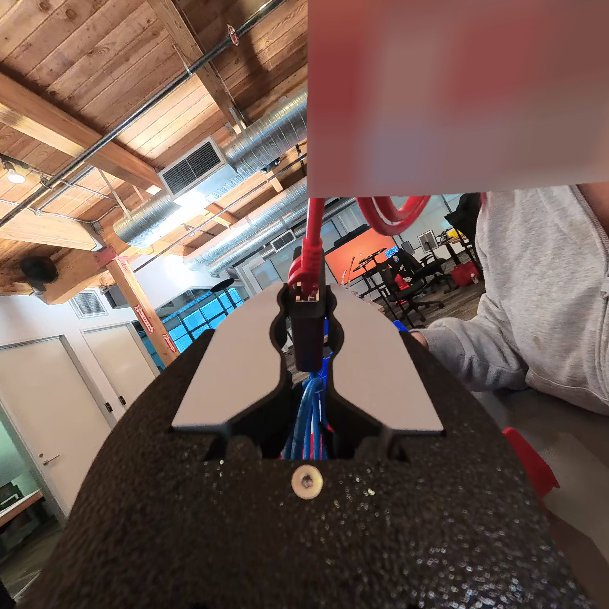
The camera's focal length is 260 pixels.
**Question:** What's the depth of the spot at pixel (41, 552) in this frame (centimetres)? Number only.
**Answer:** 299.3

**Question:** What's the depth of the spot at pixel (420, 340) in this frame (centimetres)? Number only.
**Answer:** 38.9

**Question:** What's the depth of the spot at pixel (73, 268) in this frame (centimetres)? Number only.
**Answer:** 368.7

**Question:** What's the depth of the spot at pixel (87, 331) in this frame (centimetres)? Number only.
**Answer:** 411.6

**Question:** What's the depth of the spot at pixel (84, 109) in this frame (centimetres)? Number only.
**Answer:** 226.0

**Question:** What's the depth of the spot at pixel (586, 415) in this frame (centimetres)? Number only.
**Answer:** 30.9

